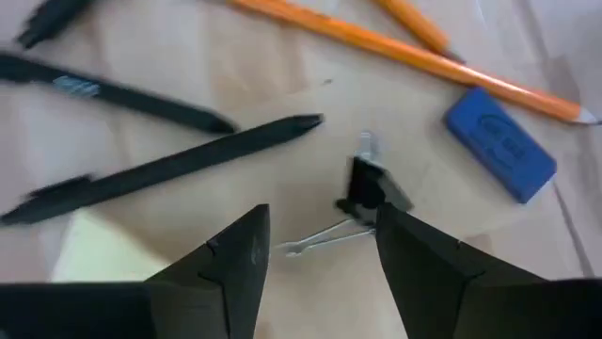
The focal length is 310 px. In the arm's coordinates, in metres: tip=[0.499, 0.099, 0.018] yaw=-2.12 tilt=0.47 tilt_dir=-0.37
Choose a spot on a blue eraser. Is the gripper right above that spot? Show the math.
Blue eraser: at (499, 142)
Going straight down, the gripper lands at: (328, 216)
Gap right in the image ~ 0.073 m
Gap up in the image ~ 0.032 m
Image right, in the arm's axes = (cos(yaw), sin(yaw)) = (cos(-2.12), sin(-2.12)) = (-0.522, -0.853)
Image up, in the arm's axes = (-sin(yaw), cos(yaw)) = (0.853, -0.522)
Move = gap right * image right + gap up * image up = 0.073 * (-0.522, -0.853) + 0.032 * (0.853, -0.522) = (-0.011, -0.079) m
Goal = tip + move = (0.499, 0.099) + (-0.011, -0.079) = (0.488, 0.020) m
Distance to move = sqrt((-0.011)**2 + (-0.079)**2) = 0.080 m
Lined up (within 0.02 m)? 0.080 >= 0.02, so no
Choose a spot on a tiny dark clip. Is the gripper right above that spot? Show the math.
Tiny dark clip: at (368, 191)
Going straight down, the gripper lands at: (328, 216)
Gap right in the image ~ 0.017 m
Gap up in the image ~ 0.011 m
Image right, in the arm's axes = (cos(yaw), sin(yaw)) = (cos(-2.12), sin(-2.12)) = (-0.522, -0.853)
Image up, in the arm's axes = (-sin(yaw), cos(yaw)) = (0.853, -0.522)
Move = gap right * image right + gap up * image up = 0.017 * (-0.522, -0.853) + 0.011 * (0.853, -0.522) = (0.001, -0.020) m
Goal = tip + move = (0.499, 0.099) + (0.001, -0.020) = (0.500, 0.079) m
Distance to move = sqrt(0.001**2 + (-0.020)**2) = 0.02002 m
Lined up (within 0.02 m)? 0.02002 >= 0.02, so no
